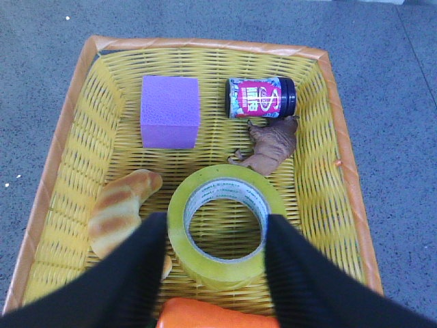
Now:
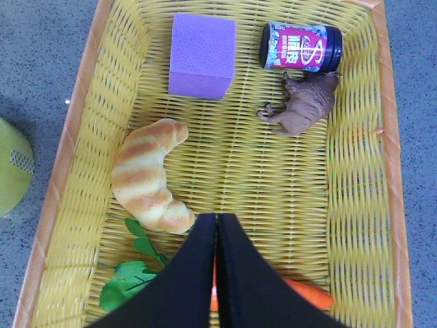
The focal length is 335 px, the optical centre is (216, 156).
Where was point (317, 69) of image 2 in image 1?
[277, 114]
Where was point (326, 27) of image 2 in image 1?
[280, 78]
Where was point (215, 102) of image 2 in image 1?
[187, 151]
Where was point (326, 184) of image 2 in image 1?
[299, 219]
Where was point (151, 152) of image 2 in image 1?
[125, 200]
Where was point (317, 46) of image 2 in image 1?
[273, 95]
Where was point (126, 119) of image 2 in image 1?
[103, 173]
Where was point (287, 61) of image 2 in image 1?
[249, 109]
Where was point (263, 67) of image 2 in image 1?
[228, 117]
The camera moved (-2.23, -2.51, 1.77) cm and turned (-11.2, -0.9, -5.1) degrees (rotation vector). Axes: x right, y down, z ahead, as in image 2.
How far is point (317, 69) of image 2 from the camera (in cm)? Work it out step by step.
Same point in image 1: (277, 114)
Lens distortion: small
Corrected for the turn = (277, 114) rotated by (11.2, 0.9, 5.1) degrees = (292, 51)
Parallax in x = 292 − 317 = -25 px
Pixels from centre = 292 − 216 = 76 px
Depth = (focal length × move right − pixels from centre × move ahead) / parallax = (335 × (-2.23) − 76 × 1.77) / (-25) = (-747.05 − 134.52) / (-25) = -881.57 / (-25) = 35.3 cm
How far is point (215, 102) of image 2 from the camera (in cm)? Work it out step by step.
Same point in image 1: (187, 151)
Lens distortion: small
Corrected for the turn = (187, 151) rotated by (11.2, 0.9, 5.1) degrees = (195, 82)
Parallax in x = 195 − 215 = -20 px
Pixels from centre = 195 − 216 = -21 px
Depth = (focal length × move right − pixels from centre × move ahead) / parallax = (335 × (-2.23) − (-21) × 1.77) / (-20) = (-747.05 − (-37.17)) / (-20) = -709.88 / (-20) = 35.5 cm
